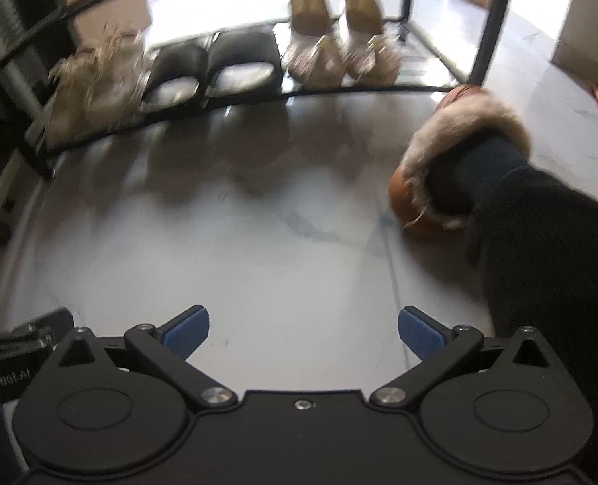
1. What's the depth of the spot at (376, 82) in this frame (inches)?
About 12.9in
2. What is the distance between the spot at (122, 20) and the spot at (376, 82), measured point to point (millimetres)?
About 797mm
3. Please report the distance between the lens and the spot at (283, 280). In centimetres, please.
About 29.5cm
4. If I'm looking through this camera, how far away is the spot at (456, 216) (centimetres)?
About 26.1cm
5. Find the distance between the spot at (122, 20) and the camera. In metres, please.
About 0.568m
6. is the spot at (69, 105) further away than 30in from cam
No
